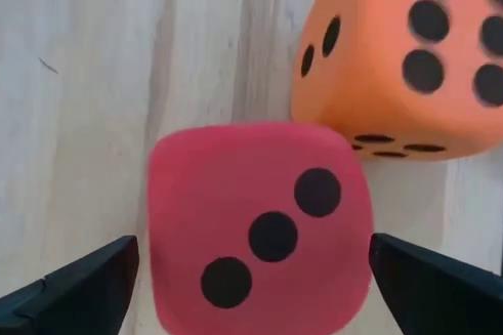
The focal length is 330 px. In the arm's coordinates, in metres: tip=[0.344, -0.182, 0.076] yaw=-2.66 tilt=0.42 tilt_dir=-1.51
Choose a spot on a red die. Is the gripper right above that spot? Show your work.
Red die: at (258, 231)
Where the gripper would land: (250, 244)
Offset right in the picture ≈ 0.002 m
Offset up in the picture ≈ 0.004 m
Picture right, in the arm's axes = (cos(yaw), sin(yaw)) = (cos(-2.66), sin(-2.66)) = (-0.886, -0.463)
Picture up, in the arm's axes = (-sin(yaw), cos(yaw)) = (0.463, -0.886)
Move = offset right * picture right + offset up * picture up = 0.002 * (-0.886, -0.463) + 0.004 * (0.463, -0.886) = (0.000, -0.004) m
New position = tip + move = (0.344, -0.182) + (0.000, -0.004) = (0.344, -0.186) m
Distance to move = sqrt(0.000^2 + (-0.004)^2) = 0.004 m
Lined up (within 0.02 m)? 0.004 < 0.02, so yes
